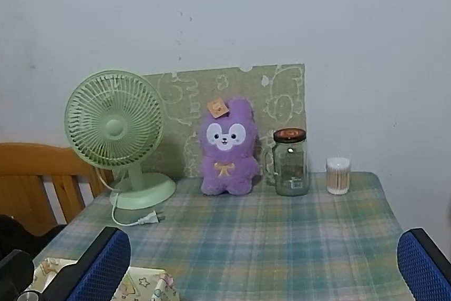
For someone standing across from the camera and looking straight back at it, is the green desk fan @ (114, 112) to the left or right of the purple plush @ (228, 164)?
right
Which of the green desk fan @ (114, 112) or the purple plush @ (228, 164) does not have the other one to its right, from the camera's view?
the purple plush
